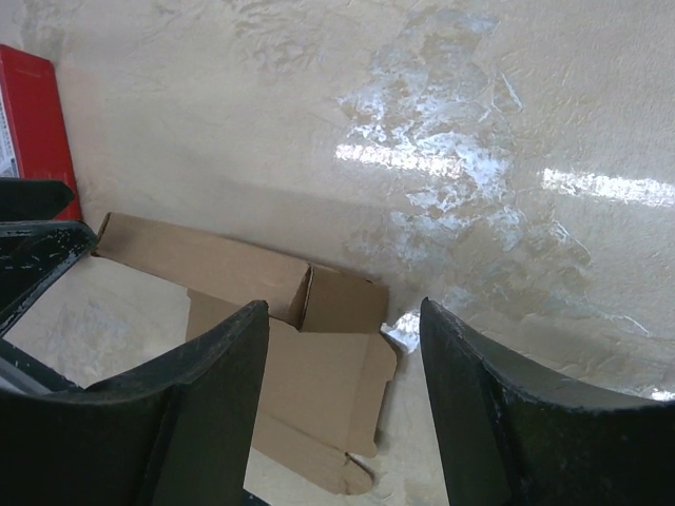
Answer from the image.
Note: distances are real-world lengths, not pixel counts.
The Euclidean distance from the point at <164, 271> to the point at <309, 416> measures 13 centimeters.
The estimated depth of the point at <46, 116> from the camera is 36 centimeters.
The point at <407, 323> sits 23 centimeters from the camera.
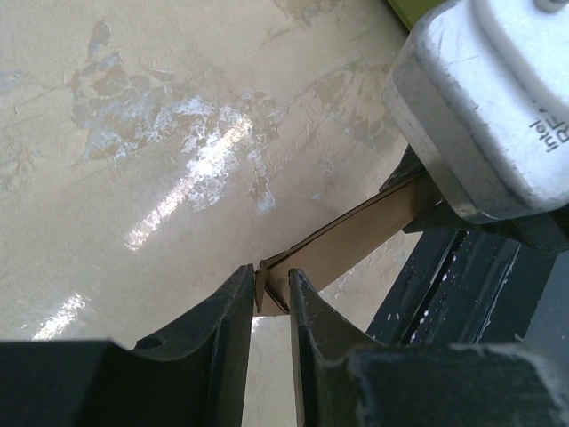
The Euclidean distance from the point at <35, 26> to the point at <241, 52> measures 16 centimeters.
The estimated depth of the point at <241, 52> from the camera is 31 centimeters.
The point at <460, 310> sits 34 centimeters from the camera.
